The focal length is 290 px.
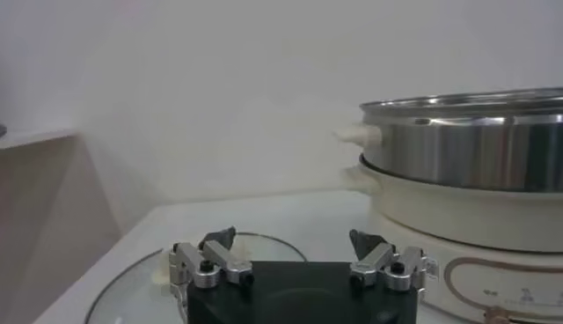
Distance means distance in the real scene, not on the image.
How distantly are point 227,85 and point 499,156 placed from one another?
557mm

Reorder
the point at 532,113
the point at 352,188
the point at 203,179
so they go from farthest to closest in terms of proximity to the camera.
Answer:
the point at 203,179 → the point at 352,188 → the point at 532,113

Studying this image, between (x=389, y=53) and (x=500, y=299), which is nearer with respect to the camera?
(x=500, y=299)

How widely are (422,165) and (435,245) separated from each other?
0.084m

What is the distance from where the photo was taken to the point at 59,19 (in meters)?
0.630

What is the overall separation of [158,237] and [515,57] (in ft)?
2.825

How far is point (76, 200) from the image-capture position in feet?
2.420

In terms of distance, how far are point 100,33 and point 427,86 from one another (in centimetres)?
75.5

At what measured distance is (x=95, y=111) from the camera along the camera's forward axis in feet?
2.230

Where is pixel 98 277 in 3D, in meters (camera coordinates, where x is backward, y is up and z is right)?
(-0.452, -0.180, -0.291)

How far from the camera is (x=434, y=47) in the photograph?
0.654 m

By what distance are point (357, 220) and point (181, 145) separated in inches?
17.44

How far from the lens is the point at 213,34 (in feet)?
2.102

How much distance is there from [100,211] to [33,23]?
454 mm

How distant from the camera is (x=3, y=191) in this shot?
2.387ft

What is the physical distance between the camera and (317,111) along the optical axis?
2.247 feet

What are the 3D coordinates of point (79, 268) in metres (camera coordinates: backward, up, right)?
(-0.789, -0.288, -0.560)

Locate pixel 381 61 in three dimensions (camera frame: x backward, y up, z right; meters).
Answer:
(-0.661, 0.234, 0.226)

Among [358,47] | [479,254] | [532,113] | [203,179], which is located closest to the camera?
[532,113]

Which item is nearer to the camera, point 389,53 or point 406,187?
point 406,187

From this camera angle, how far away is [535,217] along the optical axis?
0.234 m

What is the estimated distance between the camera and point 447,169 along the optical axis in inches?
10.34

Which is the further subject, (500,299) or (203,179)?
(203,179)
